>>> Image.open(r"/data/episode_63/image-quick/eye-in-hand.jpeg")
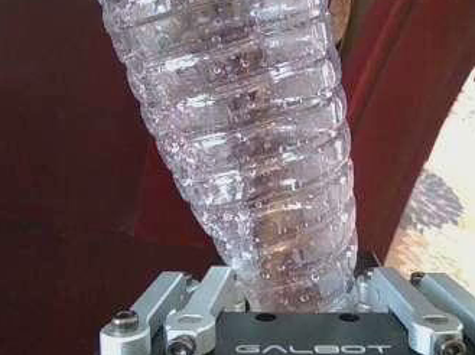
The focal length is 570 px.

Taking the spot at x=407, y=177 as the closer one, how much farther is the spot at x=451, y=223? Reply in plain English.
Around 82.4 centimetres deeper.
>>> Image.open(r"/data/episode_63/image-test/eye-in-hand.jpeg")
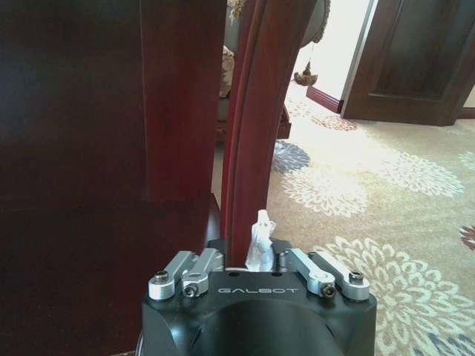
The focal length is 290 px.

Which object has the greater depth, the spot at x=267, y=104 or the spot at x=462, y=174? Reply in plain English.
The spot at x=462, y=174 sits farther back.
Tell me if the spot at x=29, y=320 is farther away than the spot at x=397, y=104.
no
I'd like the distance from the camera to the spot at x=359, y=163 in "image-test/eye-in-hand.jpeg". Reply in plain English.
The depth is 134.9 centimetres.
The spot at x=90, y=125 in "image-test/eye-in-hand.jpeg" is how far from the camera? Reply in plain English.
67.6 centimetres, roughly.
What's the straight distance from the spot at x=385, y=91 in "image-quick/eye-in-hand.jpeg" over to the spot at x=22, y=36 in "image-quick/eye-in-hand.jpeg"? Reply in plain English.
About 49.1 centimetres apart.
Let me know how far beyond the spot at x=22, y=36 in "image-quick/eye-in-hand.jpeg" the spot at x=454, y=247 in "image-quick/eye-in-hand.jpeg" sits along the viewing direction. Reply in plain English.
That's about 44.5 centimetres.
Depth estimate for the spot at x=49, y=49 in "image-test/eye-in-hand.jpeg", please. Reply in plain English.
The depth is 58.3 centimetres.
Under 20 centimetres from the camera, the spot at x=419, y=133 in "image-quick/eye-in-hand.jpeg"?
no
